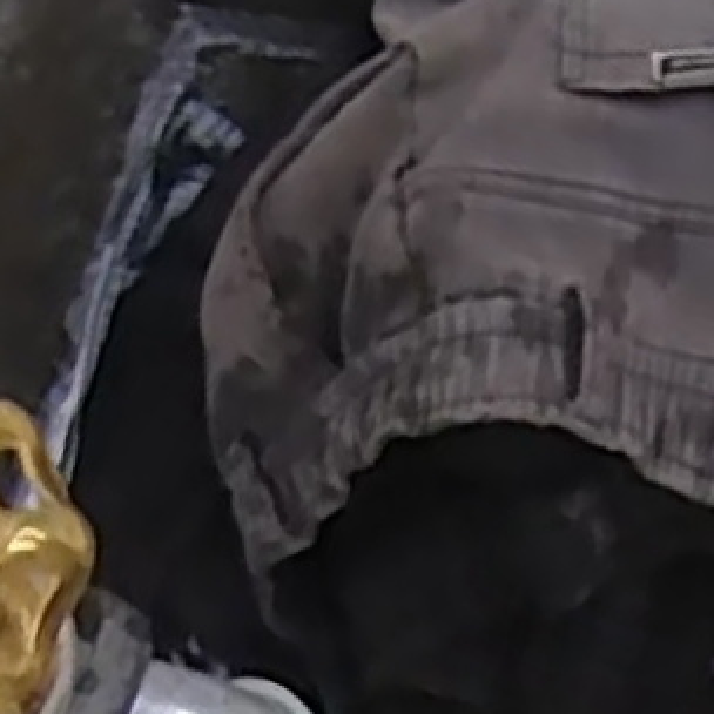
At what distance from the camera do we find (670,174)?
1.684 feet

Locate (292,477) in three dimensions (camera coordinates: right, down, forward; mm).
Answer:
(-22, 40, 533)

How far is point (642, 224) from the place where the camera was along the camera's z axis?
51.5 centimetres

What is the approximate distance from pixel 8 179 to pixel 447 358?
224 millimetres

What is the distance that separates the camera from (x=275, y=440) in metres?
0.550

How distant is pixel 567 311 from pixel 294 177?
0.107 m

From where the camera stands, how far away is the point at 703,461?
494 mm

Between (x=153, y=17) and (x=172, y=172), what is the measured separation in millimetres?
75

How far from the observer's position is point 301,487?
1.733 ft

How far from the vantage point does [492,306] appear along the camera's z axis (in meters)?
0.492

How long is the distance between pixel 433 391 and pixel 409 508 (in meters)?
0.067

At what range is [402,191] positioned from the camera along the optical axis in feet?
1.709

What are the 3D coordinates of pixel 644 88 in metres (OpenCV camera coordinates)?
(0.095, -0.089, 0.507)

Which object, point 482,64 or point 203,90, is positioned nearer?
point 482,64

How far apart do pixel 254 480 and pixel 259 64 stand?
0.305 m

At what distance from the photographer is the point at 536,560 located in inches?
20.56

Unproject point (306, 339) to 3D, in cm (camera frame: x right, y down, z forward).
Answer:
(-1.7, -0.6, 53.3)

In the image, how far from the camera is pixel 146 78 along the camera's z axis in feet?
2.411

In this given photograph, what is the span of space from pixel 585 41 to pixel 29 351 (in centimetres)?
27.5

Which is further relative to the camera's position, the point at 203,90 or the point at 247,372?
the point at 203,90

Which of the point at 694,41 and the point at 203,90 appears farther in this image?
the point at 203,90
